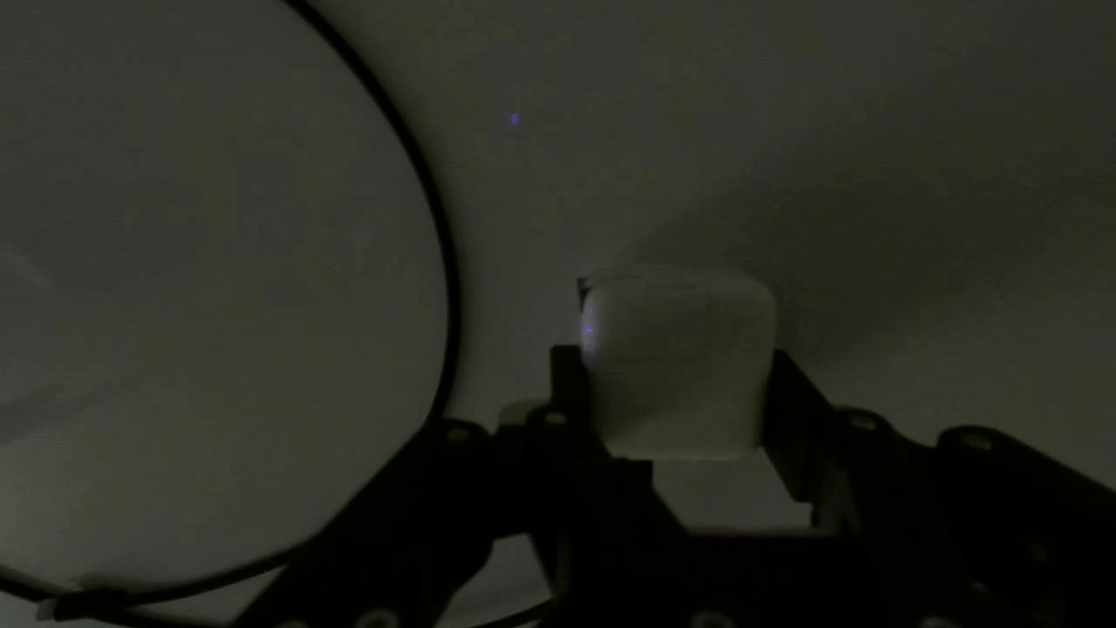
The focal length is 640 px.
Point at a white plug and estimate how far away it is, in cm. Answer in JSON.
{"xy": [681, 349], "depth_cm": 14.9}
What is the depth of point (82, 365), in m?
0.19
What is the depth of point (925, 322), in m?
0.18
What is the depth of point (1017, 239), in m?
0.18
